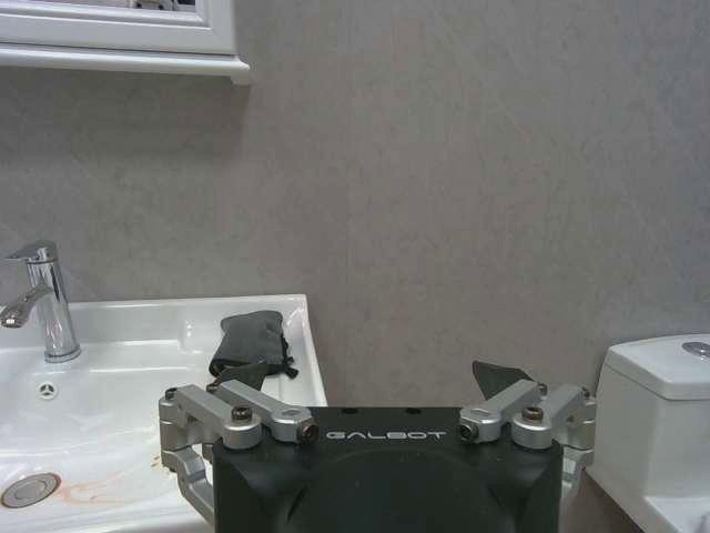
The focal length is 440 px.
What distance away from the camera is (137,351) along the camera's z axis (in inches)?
28.75

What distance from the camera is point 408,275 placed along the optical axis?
0.85m

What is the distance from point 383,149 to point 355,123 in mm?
66

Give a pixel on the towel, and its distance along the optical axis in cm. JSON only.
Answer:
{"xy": [250, 342], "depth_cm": 67.2}

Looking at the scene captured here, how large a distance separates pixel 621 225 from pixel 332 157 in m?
0.62

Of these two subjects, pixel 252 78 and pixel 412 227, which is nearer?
pixel 252 78

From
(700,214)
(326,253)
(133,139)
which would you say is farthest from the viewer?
(700,214)

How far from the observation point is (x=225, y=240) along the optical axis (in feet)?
2.52

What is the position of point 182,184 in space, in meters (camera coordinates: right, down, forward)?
(-0.280, -0.144, 0.728)

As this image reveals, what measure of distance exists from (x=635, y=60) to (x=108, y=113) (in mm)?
938

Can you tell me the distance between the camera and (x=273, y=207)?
0.77 metres

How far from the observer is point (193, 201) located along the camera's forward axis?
2.424ft

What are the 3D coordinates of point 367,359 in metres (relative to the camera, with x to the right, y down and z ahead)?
(0.039, 0.181, 0.886)

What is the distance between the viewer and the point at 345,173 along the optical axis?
77.4cm

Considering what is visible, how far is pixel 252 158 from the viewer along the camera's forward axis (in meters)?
0.74

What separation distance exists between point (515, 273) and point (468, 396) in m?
0.29

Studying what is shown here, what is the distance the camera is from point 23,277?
28.43 inches

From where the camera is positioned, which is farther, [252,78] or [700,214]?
[700,214]
